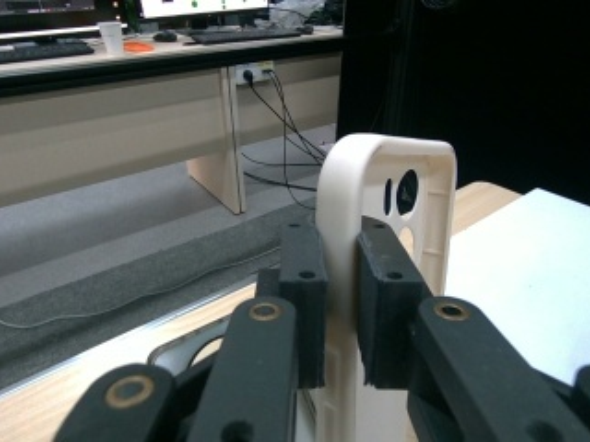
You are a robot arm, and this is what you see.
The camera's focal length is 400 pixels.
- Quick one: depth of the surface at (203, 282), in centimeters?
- Approximately 150.0 centimeters.
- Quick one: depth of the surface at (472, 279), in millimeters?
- I'd say 458 millimeters.
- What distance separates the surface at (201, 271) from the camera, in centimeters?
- Roughly 155.4 centimeters from the viewpoint.
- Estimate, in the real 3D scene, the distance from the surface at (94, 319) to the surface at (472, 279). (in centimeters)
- Straight line: 128.6 centimeters.
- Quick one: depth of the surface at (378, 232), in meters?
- 0.098 meters or so.
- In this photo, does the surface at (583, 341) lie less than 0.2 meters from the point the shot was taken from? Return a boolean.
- false
